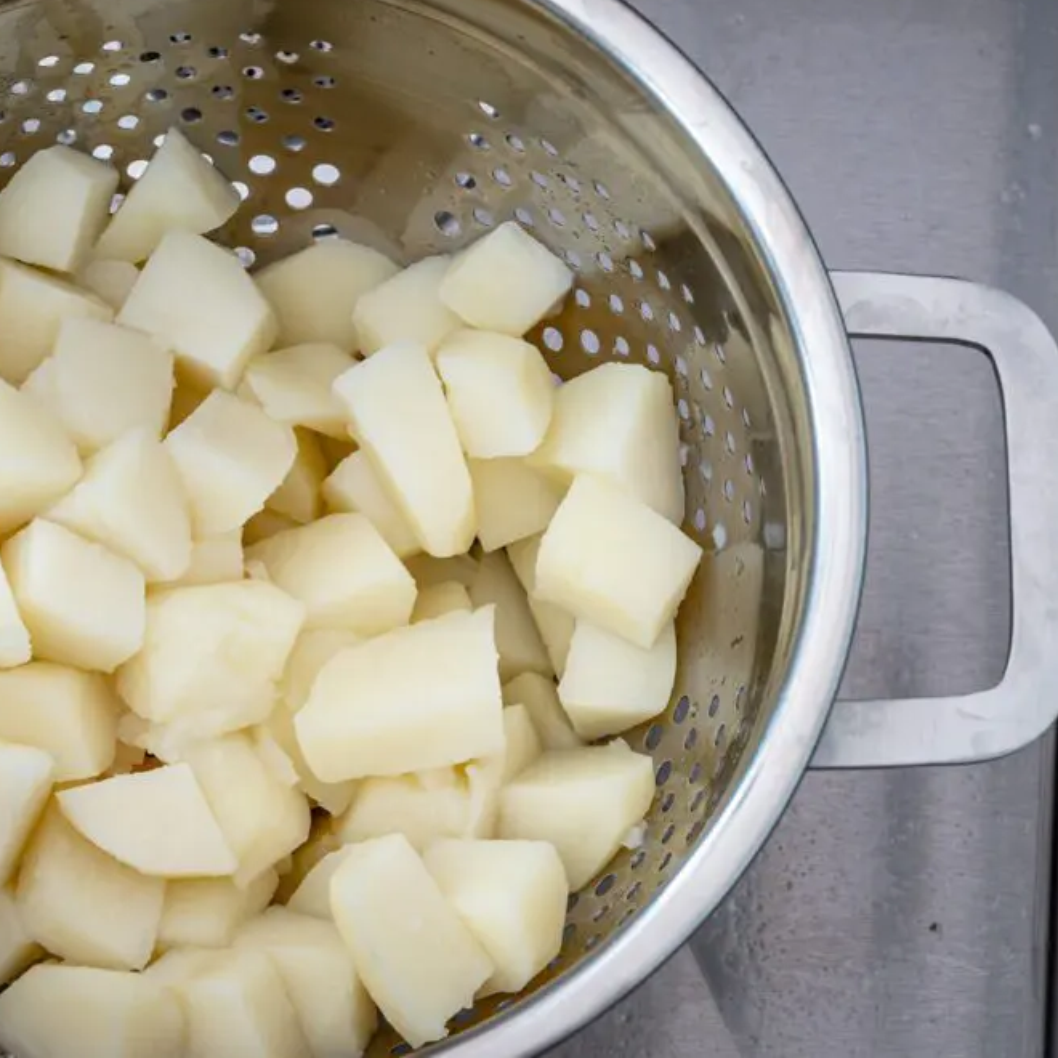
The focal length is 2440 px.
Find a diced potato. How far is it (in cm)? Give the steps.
Position in the image: (406, 702)
Opposite edges: (302, 747), (496, 659)
Size in pixels = √((496 - 302)² + (747 - 659)²) = 213 px
Physical size ≈ 4.2 cm
Distance = focal length · physical size / size in pixels = 2440 · 4.2 / 213 = 48.1 cm
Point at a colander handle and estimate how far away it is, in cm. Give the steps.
Position in the image: (1025, 528)
Opposite edges: (980, 760), (985, 287)
Size in pixels = √((985 - 980)² + (760 - 287)²) = 473 px
Physical size ≈ 8.7 cm
Distance = focal length · physical size / size in pixels = 2440 · 8.7 / 473 = 44.9 cm
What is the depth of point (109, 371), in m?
0.488
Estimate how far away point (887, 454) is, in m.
0.566
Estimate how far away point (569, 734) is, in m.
0.509
